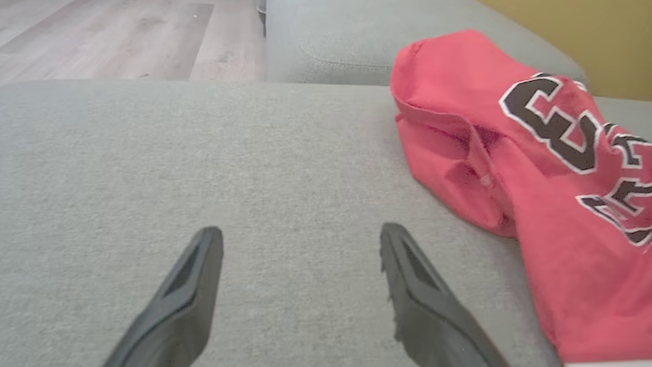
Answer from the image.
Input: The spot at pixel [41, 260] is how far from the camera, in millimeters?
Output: The camera is separated from the spot at pixel [41, 260] by 213 millimeters.
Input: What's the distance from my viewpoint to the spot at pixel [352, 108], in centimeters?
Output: From where the picture was taken, the spot at pixel [352, 108] is about 40.4 centimeters away.
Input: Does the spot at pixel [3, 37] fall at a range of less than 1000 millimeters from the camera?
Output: Nope.
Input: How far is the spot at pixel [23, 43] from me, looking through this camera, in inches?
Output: The spot at pixel [23, 43] lies at roughly 60.1 inches from the camera.
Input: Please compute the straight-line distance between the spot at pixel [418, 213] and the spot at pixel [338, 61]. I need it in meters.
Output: The actual distance between the spot at pixel [418, 213] and the spot at pixel [338, 61] is close to 0.458 meters.
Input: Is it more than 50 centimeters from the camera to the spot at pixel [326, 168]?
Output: Nope.
